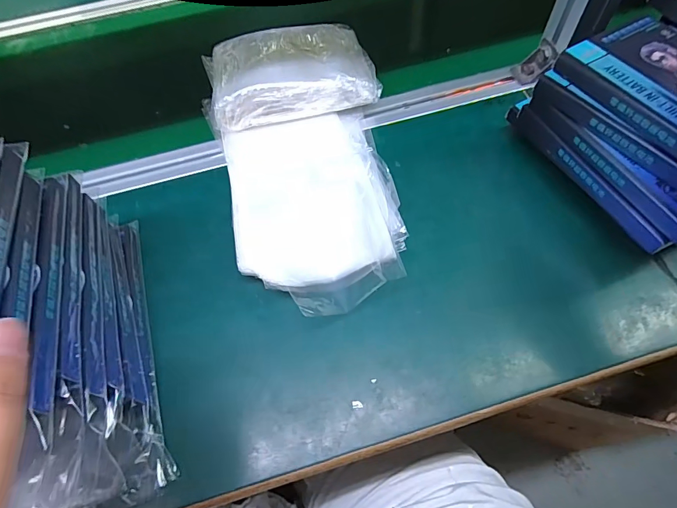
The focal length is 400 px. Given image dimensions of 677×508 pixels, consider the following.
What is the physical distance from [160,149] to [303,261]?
0.29 metres

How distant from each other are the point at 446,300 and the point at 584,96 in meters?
0.20

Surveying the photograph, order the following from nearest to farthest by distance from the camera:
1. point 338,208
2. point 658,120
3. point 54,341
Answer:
point 54,341
point 658,120
point 338,208

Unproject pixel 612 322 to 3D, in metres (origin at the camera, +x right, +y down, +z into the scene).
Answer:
(0.218, 0.055, 0.317)

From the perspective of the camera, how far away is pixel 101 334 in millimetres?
277

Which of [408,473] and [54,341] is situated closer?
[54,341]

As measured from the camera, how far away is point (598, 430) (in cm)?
73.0

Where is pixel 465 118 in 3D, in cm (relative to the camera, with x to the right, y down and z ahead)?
(13.8, -14.7, 43.3)

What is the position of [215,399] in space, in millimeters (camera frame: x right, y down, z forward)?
(-93, 110, 301)

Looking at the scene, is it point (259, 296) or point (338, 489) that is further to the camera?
point (338, 489)

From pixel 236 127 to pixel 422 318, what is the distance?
10.71 inches

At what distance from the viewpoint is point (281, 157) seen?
406mm

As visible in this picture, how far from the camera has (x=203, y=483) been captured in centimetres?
27.9

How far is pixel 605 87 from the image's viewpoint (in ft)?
1.00

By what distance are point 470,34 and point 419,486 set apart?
28.02 inches

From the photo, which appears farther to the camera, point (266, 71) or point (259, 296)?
point (266, 71)

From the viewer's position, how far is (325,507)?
41.4 cm

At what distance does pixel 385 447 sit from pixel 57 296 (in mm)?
242

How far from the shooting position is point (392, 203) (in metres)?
0.37

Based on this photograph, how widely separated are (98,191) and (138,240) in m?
0.06

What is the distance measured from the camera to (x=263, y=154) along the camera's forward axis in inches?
16.06

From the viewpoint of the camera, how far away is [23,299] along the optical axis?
23.0cm

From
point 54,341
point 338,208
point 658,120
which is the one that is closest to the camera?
point 54,341
